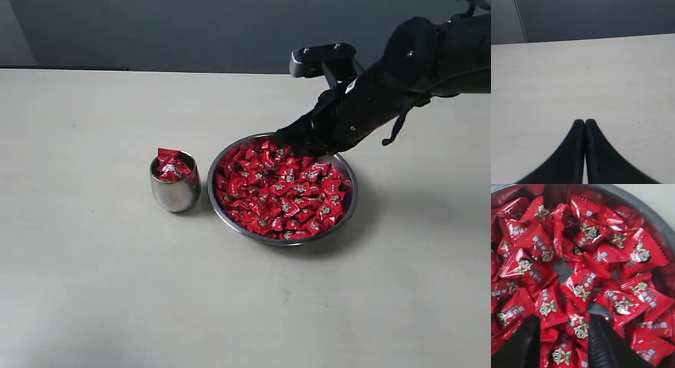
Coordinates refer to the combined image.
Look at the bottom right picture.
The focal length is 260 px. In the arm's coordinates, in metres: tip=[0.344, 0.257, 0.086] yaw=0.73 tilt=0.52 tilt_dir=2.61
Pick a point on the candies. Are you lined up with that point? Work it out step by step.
Candies: at (564, 354)
Going straight down, the gripper lands at: (581, 319)
Offset right in the image ≈ -0.013 m
Offset up in the image ≈ -0.027 m
Image right, in the arm's axes = (cos(yaw), sin(yaw)) = (cos(0.73), sin(0.73)) = (0.745, 0.667)
Image up, in the arm's axes = (-sin(yaw), cos(yaw)) = (-0.667, 0.745)
Move = offset right * image right + offset up * image up = -0.013 * (0.745, 0.667) + (-0.027) * (-0.667, 0.745) = (0.008, -0.029) m
Goal = tip + move = (0.344, 0.257) + (0.008, -0.029) = (0.352, 0.228) m
Length of the move = sqrt(0.008^2 + (-0.029)^2) = 0.030 m
Lined up (within 0.02 m)? 0.030 >= 0.02, so no
